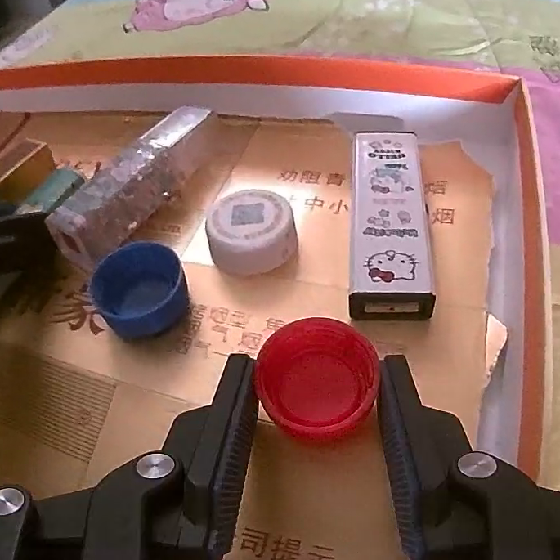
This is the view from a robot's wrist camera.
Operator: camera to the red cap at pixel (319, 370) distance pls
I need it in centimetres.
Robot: 12.1 cm
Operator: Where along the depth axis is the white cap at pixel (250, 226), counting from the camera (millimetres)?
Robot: 159 mm
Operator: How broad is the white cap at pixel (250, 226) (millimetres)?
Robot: 28 mm
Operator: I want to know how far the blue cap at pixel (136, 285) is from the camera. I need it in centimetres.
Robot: 15.4 cm
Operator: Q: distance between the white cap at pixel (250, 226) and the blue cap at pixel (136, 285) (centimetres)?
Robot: 4.1 cm
